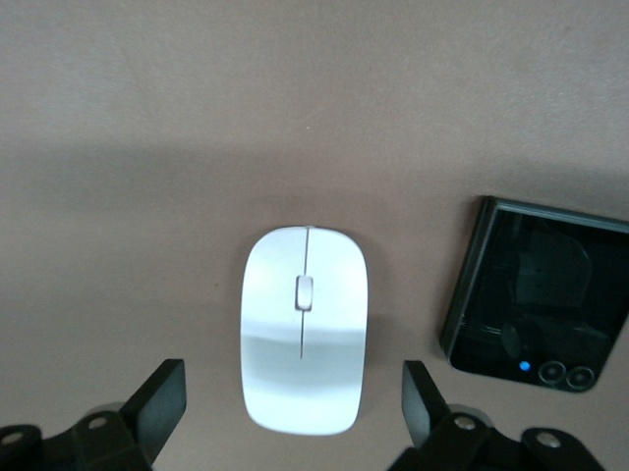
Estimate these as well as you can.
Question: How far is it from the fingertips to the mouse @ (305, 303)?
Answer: 3.6 cm.

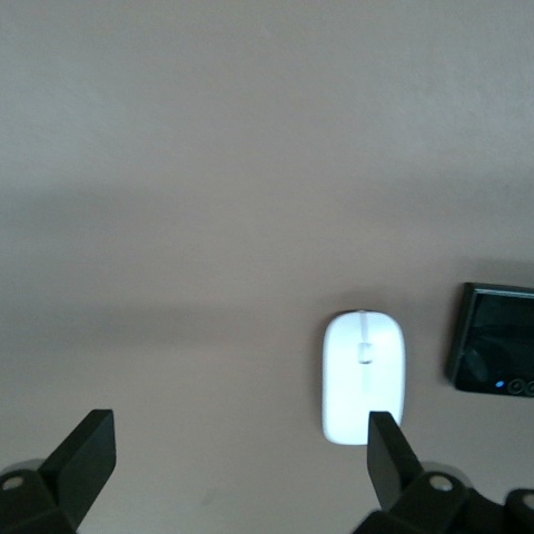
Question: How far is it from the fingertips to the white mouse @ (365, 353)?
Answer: 16.1 cm.

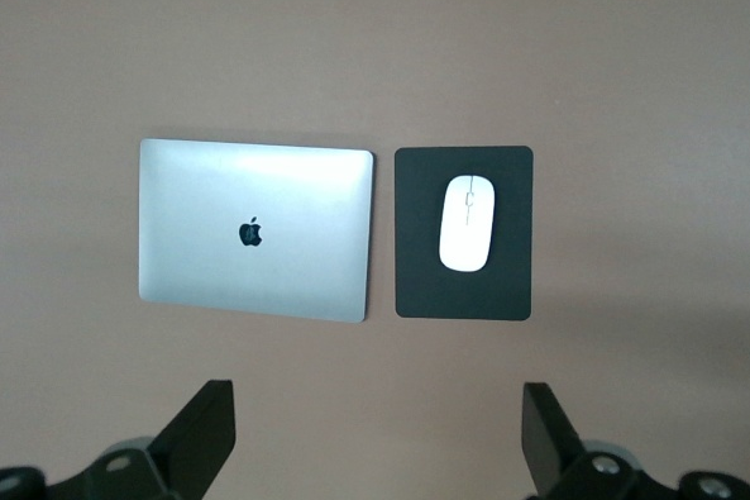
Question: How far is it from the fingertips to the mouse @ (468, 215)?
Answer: 42.2 cm.

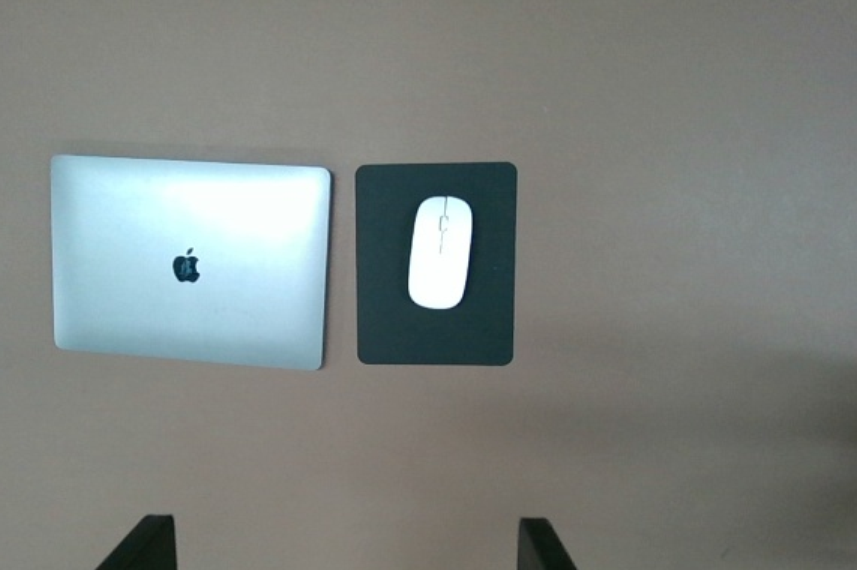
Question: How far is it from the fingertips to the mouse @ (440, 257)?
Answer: 44.9 cm.

